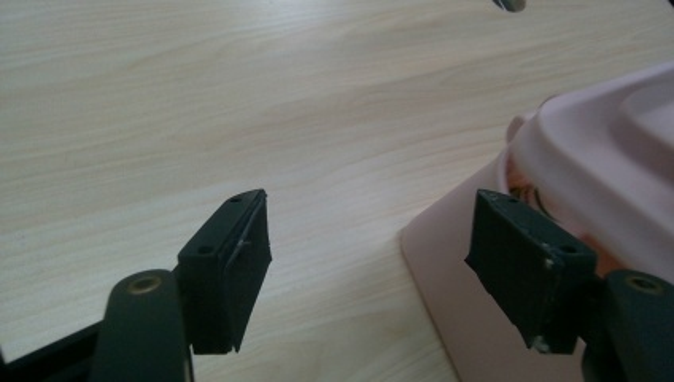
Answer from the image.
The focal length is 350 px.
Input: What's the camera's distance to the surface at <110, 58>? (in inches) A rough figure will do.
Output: 10in
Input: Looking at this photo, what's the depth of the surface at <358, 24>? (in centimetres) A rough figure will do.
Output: 32cm
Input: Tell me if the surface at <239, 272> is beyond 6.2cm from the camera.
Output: yes
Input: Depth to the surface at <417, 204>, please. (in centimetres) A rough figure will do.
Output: 27cm
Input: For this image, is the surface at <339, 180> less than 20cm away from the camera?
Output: no
